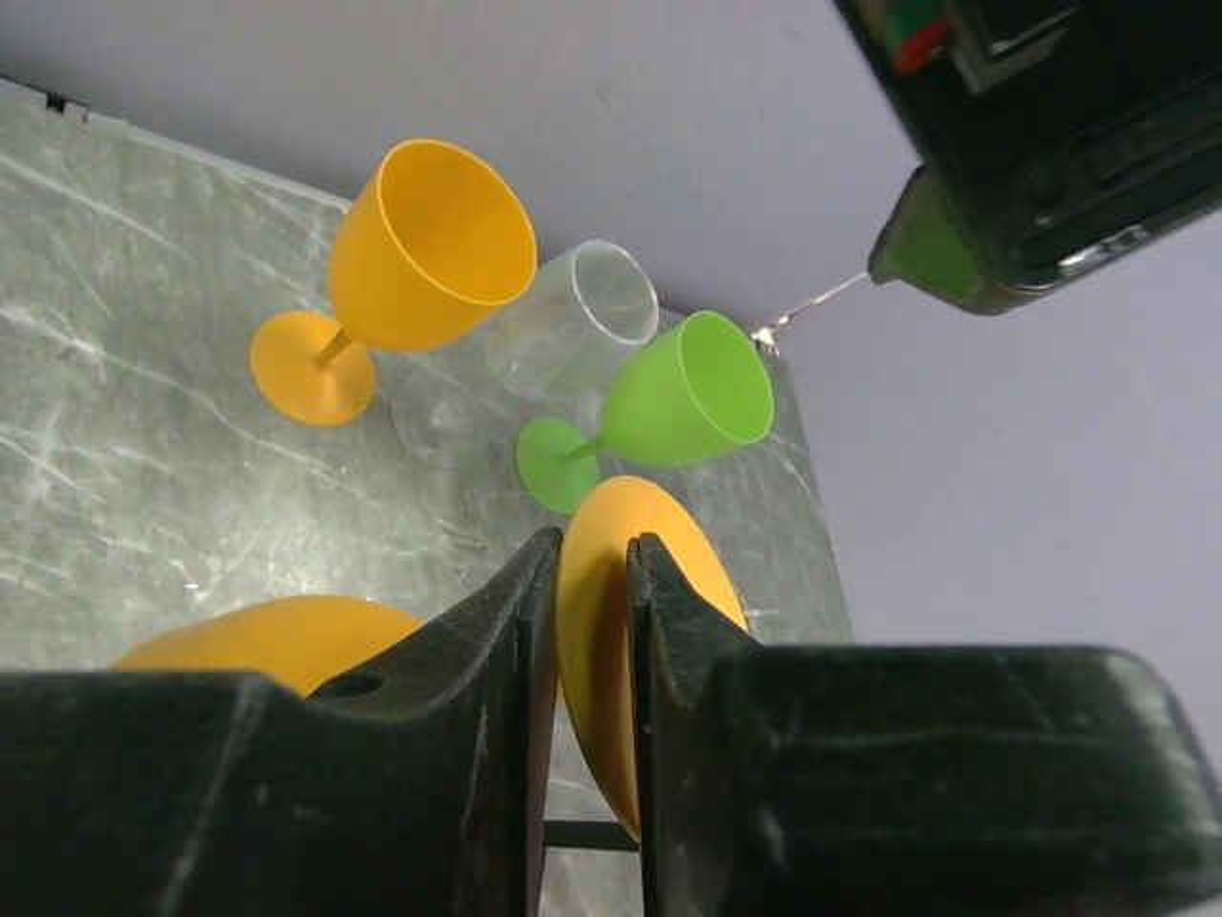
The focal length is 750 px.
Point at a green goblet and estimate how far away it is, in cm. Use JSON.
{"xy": [690, 400], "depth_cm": 41.2}
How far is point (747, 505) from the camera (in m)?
0.69
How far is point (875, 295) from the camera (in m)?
0.76
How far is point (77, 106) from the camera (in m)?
0.42
